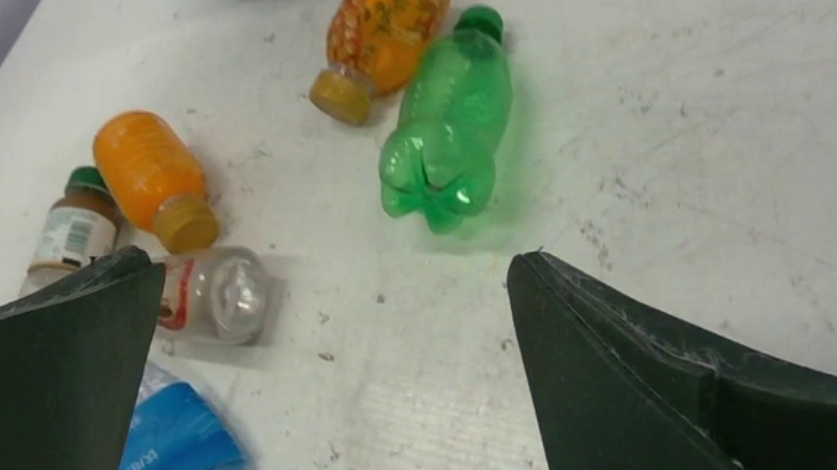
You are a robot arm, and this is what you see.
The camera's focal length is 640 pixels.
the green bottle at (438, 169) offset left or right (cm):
right 4.9
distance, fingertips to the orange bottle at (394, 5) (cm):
29.8
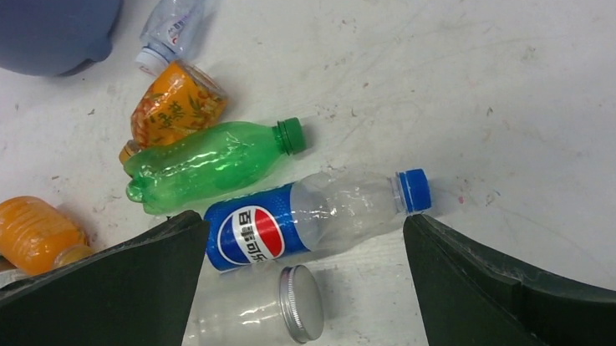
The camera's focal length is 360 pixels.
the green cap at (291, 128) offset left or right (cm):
left 1.4
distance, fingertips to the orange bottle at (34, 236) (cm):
34.0
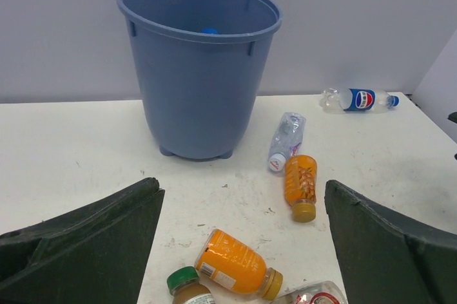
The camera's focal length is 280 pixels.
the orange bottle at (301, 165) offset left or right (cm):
right 9.3
